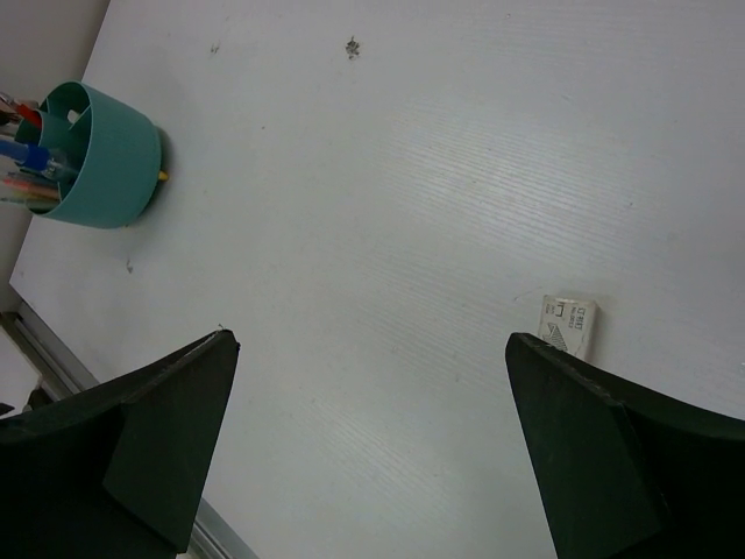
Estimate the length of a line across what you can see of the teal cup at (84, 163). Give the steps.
Real size ≈ 13.9 cm
Opposite edges: (56, 219), (116, 101)
Apparent size = sqrt((116 - 56)^2 + (219 - 101)^2) = 132 px
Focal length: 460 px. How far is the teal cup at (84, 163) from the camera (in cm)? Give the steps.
Distance from the camera = focal length * real size / apparent size = 460 * 13.9 / 132 = 48.4 cm
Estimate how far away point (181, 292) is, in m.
0.48
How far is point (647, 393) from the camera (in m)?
0.09
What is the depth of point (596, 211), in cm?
28.9
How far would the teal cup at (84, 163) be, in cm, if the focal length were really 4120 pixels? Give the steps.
Distance from the camera = focal length * real size / apparent size = 4120 * 13.9 / 132 = 433.8 cm
